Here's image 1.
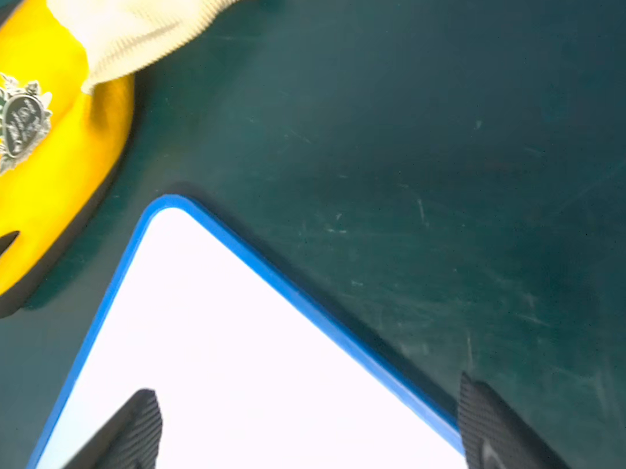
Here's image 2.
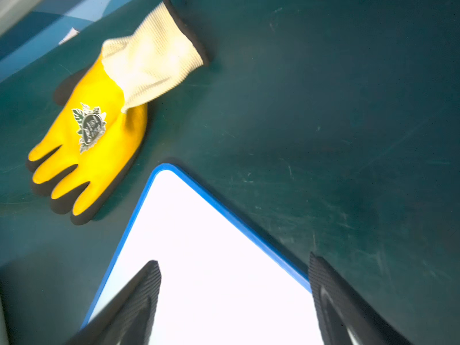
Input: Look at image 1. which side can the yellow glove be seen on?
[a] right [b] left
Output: [b]
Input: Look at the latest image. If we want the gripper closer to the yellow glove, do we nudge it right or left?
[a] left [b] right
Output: [a]
